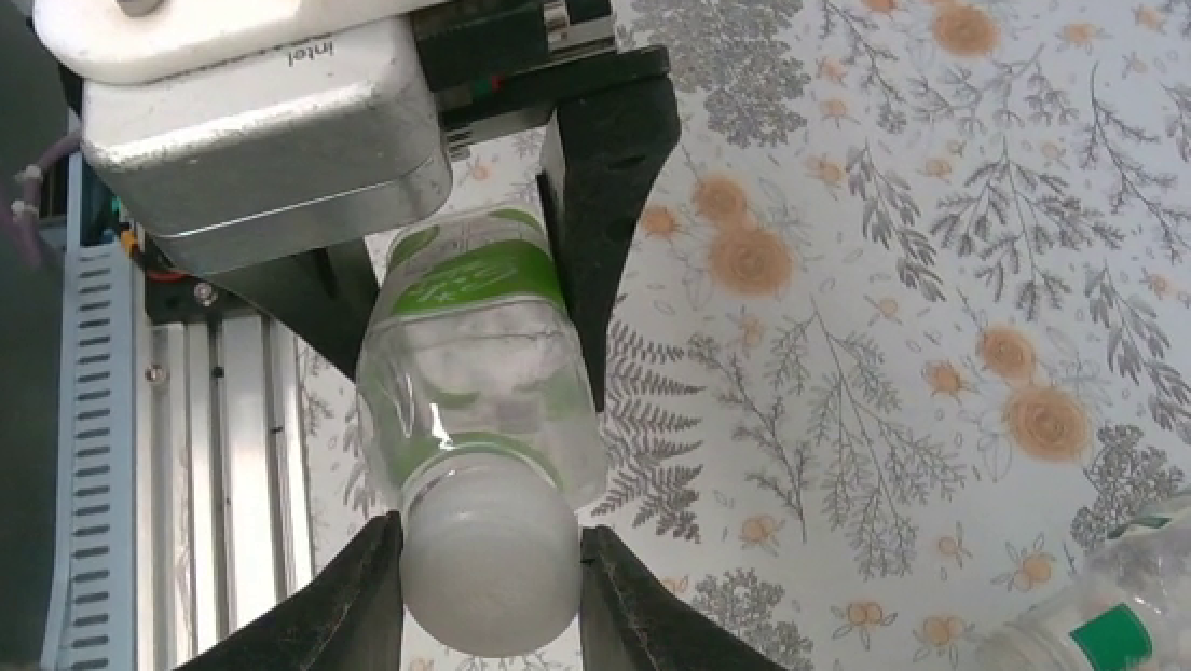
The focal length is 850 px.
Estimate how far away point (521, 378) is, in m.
0.19
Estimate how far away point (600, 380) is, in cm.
24.4
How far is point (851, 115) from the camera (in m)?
0.51
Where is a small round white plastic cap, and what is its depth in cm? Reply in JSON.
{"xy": [488, 562], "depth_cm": 13.8}
